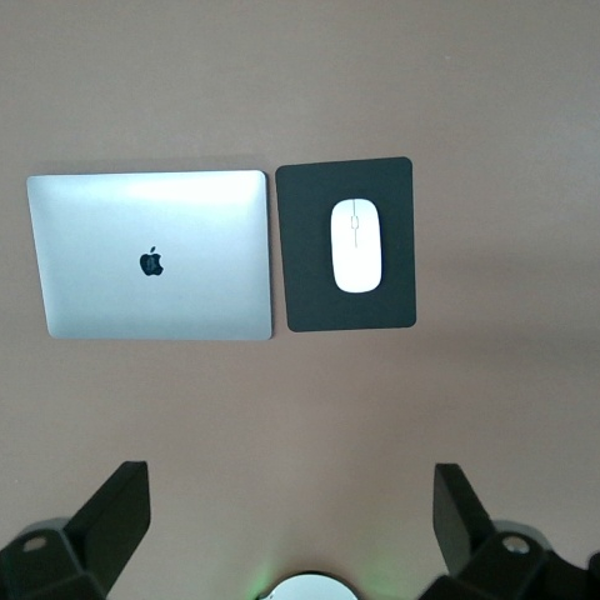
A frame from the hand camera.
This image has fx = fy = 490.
If this picture were rotated 180 degrees, would the mouse end up to the right or left of the silver laptop?
left
Supposing the image were spun a quarter turn twice, would the mouse lie to the left or right of the silver laptop?
left
Holding which one near the lens would still let the robot see more of the scene, the silver laptop or the mouse?
the mouse
